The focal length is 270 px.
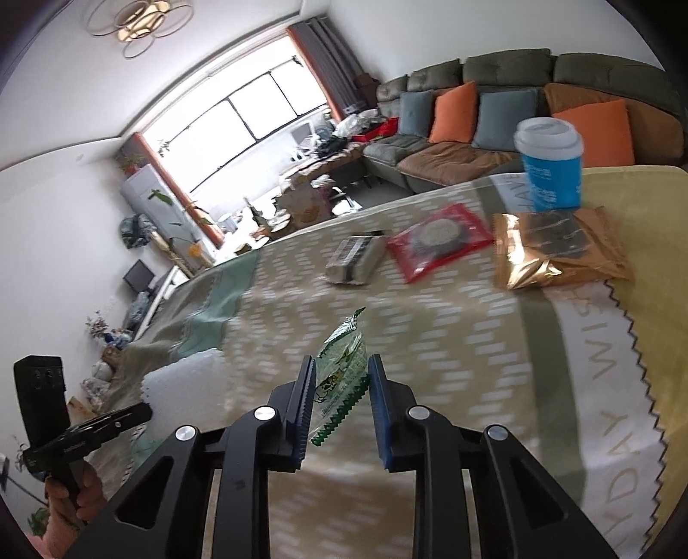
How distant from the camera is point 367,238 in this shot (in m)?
0.238

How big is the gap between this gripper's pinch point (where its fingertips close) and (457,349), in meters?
0.066

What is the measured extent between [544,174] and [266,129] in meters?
4.945

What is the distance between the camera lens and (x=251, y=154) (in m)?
4.002

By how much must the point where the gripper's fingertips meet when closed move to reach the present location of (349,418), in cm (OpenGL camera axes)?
(0.4, -3.4, -1.2)

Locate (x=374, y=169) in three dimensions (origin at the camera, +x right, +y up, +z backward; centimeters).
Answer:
(27.6, 101.0, -193.1)

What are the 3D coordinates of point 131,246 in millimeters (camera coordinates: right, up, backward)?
(-2415, 582, -2335)

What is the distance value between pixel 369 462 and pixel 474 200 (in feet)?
0.751

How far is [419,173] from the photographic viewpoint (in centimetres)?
122.1

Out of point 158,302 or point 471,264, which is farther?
point 158,302

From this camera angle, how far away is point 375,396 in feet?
0.302

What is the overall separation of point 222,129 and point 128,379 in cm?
488.4

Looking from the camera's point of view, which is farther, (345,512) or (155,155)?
(155,155)

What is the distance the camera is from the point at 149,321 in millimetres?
1869

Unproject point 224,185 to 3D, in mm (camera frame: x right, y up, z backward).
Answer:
(-2061, 1977, -4115)

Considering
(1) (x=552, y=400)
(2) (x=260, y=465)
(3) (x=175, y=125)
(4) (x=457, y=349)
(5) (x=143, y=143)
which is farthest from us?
(3) (x=175, y=125)

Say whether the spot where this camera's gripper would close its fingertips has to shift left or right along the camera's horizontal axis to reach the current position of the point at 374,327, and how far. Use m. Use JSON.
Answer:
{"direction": "right", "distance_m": 0.023}

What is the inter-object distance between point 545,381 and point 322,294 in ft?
0.601

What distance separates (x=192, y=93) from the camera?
2501 mm

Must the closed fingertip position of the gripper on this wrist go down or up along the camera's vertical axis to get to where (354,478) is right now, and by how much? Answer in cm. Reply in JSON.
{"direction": "down", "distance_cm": 5.4}

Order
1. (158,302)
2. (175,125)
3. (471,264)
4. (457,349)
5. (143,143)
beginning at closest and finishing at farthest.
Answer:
(457,349) → (471,264) → (158,302) → (143,143) → (175,125)

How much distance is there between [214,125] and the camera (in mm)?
3587

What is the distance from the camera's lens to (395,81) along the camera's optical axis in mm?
1812

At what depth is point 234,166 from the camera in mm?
4033

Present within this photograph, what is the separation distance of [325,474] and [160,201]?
356.5 centimetres

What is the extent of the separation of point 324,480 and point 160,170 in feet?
12.955

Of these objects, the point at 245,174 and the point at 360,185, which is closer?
the point at 360,185
